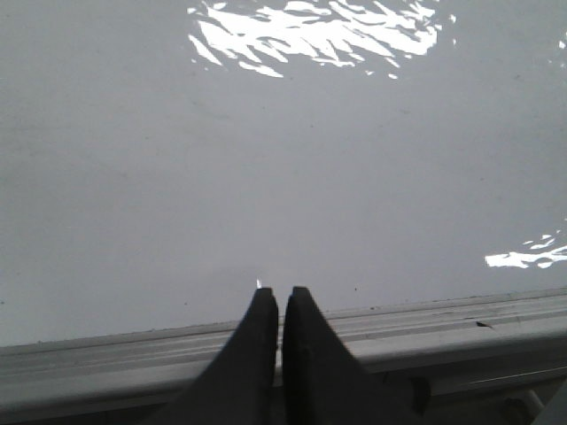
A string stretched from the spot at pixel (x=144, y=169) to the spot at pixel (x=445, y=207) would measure 12.6 centimetres.
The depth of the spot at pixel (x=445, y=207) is 19.1 centimetres.
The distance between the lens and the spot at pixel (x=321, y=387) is 7.1 centimetres.
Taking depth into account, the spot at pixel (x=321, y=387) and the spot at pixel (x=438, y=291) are 12.8 centimetres apart.
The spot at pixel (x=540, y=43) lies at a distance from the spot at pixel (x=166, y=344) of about 21.5 centimetres.
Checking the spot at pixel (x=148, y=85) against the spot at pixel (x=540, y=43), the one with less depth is the spot at pixel (x=148, y=85).
